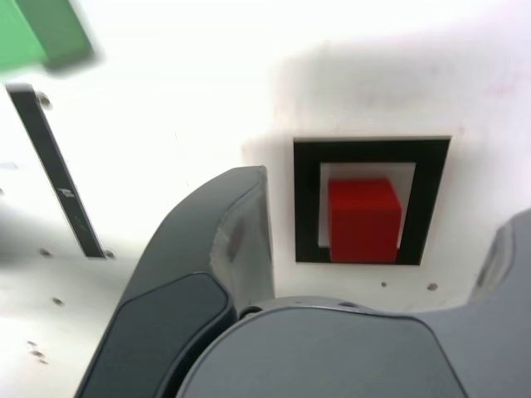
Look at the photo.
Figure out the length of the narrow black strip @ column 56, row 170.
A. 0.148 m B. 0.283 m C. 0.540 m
A
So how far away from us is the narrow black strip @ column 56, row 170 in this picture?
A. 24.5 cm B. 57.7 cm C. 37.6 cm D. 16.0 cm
A
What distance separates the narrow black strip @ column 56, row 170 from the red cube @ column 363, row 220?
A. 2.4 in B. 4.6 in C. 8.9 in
C
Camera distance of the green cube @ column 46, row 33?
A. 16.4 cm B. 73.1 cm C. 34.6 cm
A
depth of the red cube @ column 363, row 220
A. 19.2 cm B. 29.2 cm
A
